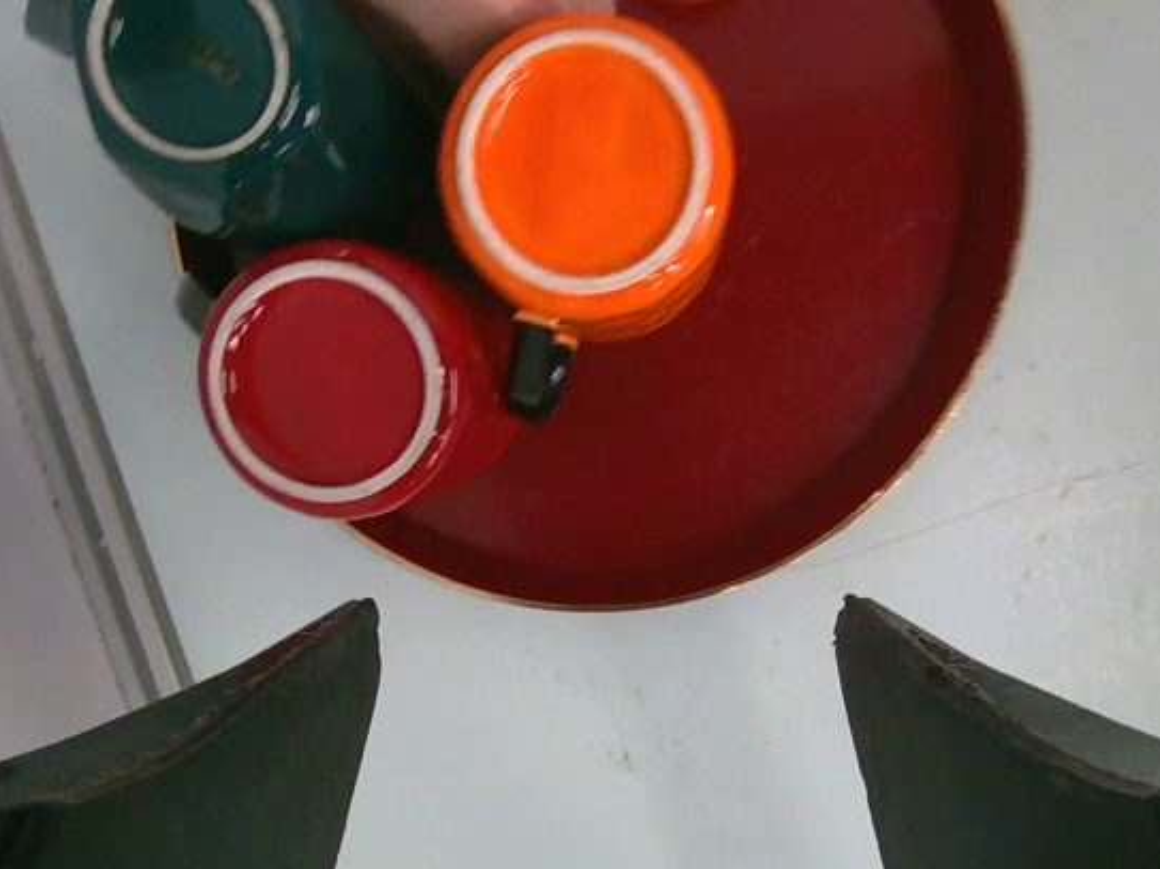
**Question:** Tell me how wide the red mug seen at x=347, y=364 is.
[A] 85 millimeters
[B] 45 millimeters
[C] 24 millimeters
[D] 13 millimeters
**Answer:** [A]

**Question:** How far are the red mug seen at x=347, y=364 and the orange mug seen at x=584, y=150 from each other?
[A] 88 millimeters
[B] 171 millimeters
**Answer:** [A]

